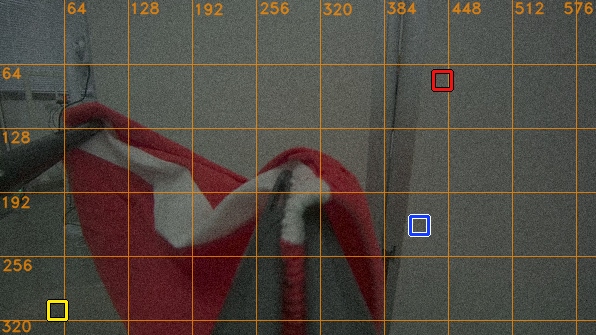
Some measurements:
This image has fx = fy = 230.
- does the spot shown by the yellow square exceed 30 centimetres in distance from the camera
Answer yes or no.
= Yes.
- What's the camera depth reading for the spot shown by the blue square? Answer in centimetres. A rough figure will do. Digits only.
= 35
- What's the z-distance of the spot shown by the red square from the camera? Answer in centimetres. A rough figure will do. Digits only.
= 30
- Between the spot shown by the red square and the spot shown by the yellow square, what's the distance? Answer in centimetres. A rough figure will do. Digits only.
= 82
